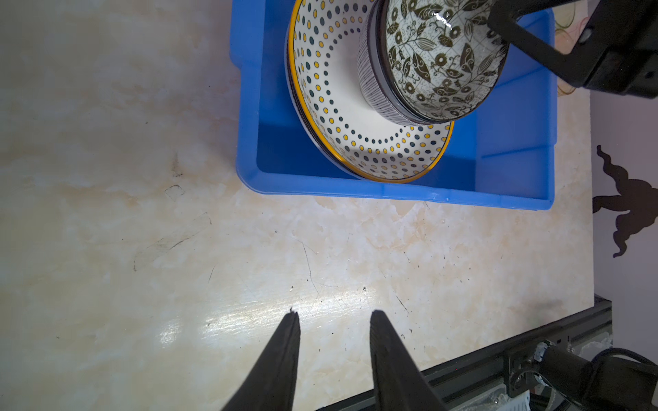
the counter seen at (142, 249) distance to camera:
200 millimetres
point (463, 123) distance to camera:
356 millimetres
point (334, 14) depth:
233 millimetres
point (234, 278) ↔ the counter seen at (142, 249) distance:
80 millimetres
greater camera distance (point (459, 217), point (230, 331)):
point (459, 217)
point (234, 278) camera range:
229 millimetres
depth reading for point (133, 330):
197 millimetres
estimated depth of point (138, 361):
198 millimetres
